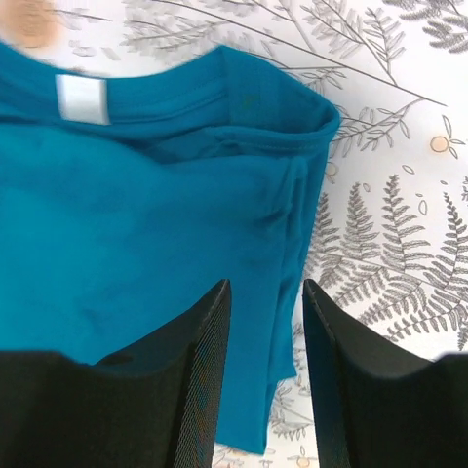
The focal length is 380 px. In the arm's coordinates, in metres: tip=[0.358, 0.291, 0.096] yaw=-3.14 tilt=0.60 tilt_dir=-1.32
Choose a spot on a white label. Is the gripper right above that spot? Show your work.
White label: at (81, 95)
Spot straight below the gripper: (283, 246)
Gap right in the image ~ -0.112 m
Gap up in the image ~ 0.076 m
Image right, in the arm's axes = (cos(yaw), sin(yaw)) = (cos(-3.14), sin(-3.14)) = (-1.000, -0.002)
Image up, in the arm's axes = (-sin(yaw), cos(yaw)) = (0.002, -1.000)
Move = gap right * image right + gap up * image up = -0.112 * (-1.000, -0.002) + 0.076 * (0.002, -1.000) = (0.112, -0.076) m
Target = tip + move = (0.358, 0.291) + (0.112, -0.076) = (0.470, 0.215) m
Distance to move = sqrt(0.112**2 + (-0.076)**2) = 0.135 m
Lined up (within 0.02 m)? 0.135 >= 0.02, so no
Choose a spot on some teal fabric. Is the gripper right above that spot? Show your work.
Teal fabric: at (97, 229)
Spot straight below the gripper: (283, 246)
Gap right in the image ~ -0.095 m
Gap up in the image ~ 0.008 m
Image right, in the arm's axes = (cos(yaw), sin(yaw)) = (cos(-3.14), sin(-3.14)) = (-1.000, -0.002)
Image up, in the arm's axes = (-sin(yaw), cos(yaw)) = (0.002, -1.000)
Move = gap right * image right + gap up * image up = -0.095 * (-1.000, -0.002) + 0.008 * (0.002, -1.000) = (0.095, -0.008) m
Target = tip + move = (0.358, 0.291) + (0.095, -0.008) = (0.453, 0.283) m
Distance to move = sqrt(0.095**2 + (-0.008)**2) = 0.095 m
Lined up (within 0.02 m)? 0.095 >= 0.02, so no
